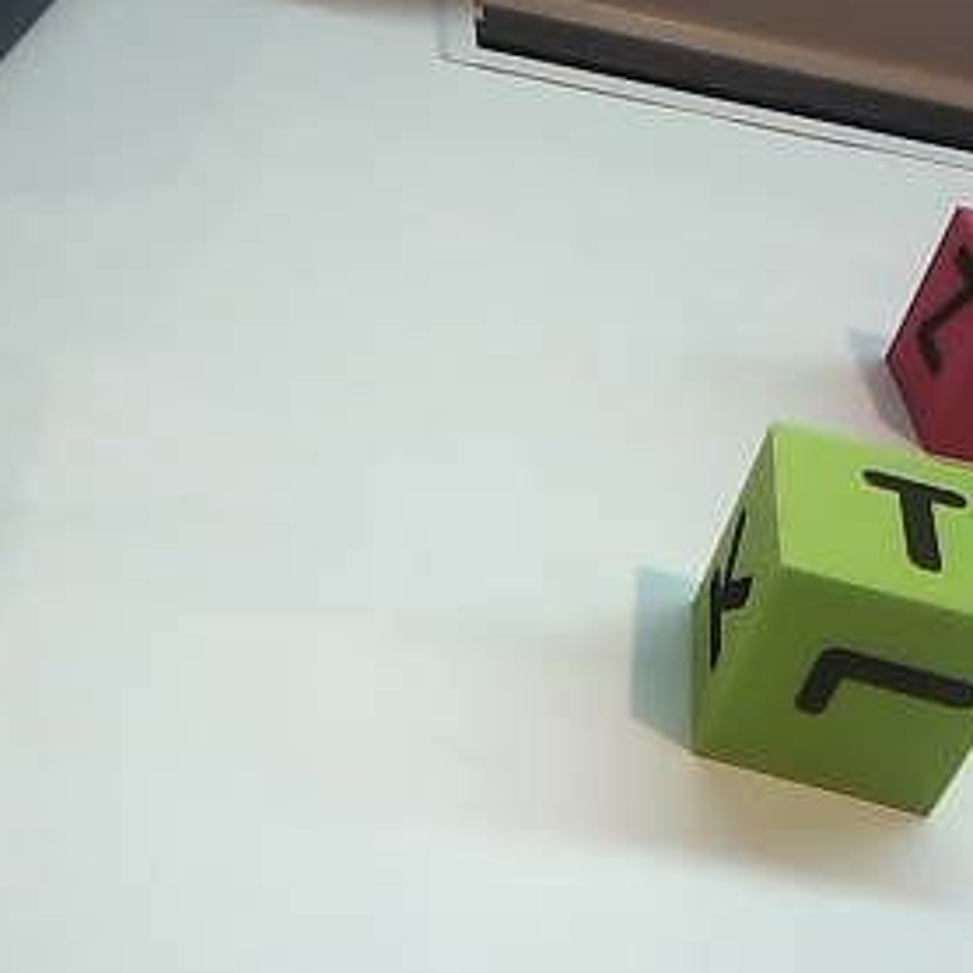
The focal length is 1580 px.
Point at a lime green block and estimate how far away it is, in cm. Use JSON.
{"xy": [869, 621], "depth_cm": 29.2}
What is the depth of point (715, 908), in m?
0.288
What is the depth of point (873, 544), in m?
0.300
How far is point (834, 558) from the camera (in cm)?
29.3
